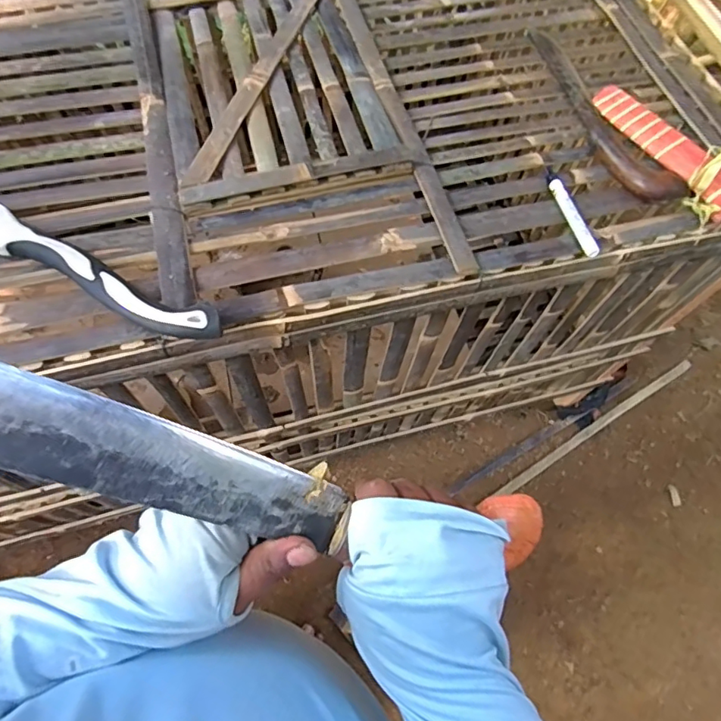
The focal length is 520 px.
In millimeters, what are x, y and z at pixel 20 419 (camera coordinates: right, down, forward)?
(-160, 28, 244)

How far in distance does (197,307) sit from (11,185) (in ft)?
1.056

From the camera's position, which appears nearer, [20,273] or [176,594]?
[176,594]

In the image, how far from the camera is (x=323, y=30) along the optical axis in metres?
0.797

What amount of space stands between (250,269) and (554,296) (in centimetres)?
43.4

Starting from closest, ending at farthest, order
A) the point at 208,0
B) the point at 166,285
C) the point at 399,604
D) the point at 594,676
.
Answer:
the point at 399,604
the point at 166,285
the point at 208,0
the point at 594,676

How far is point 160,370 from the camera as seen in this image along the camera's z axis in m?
0.598

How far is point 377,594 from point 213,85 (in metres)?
0.715

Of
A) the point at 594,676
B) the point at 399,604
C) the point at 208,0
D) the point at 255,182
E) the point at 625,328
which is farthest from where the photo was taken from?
the point at 594,676

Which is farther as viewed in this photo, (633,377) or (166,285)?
(633,377)

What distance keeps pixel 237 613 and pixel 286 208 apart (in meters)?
0.489

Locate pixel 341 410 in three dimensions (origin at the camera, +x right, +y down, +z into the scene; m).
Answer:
(-0.032, 0.088, 0.905)

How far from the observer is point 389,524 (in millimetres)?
291

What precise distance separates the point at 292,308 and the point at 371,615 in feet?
1.212

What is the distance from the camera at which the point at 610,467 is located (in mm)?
1432

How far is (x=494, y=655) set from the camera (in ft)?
1.015

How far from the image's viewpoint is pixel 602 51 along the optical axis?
2.691 ft

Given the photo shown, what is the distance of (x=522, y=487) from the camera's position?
4.529 ft

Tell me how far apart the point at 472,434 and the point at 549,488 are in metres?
0.243

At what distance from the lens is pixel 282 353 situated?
0.675m

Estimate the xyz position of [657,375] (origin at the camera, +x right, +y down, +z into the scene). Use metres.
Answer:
(0.885, 0.044, 1.554)

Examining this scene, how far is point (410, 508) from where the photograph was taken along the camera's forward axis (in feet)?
0.977

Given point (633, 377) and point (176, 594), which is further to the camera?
point (633, 377)
